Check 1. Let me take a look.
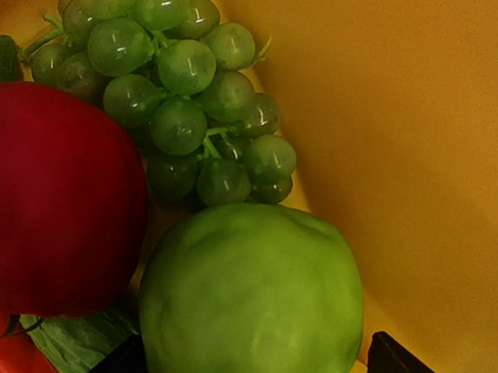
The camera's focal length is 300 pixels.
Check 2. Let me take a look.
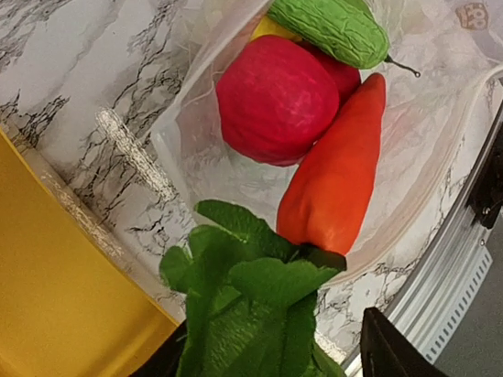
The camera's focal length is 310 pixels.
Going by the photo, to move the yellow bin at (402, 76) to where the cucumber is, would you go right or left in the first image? Left.
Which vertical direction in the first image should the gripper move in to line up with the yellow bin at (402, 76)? Up.
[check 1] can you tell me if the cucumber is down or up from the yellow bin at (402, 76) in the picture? Down.
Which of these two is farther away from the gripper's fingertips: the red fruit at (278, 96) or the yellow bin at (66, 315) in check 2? The yellow bin.
